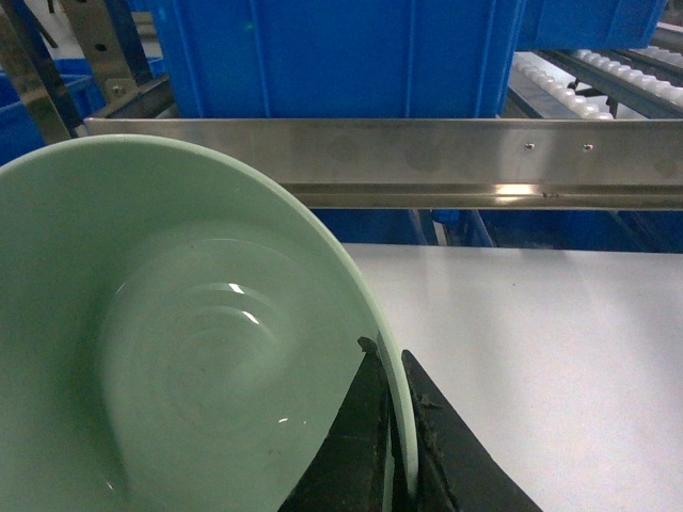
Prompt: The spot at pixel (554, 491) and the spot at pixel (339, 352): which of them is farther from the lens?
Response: The spot at pixel (554, 491).

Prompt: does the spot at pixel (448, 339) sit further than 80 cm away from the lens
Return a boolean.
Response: False

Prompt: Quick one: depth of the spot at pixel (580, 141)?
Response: 42.1 cm.

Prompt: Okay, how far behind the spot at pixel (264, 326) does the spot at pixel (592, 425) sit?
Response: 26.3 cm.

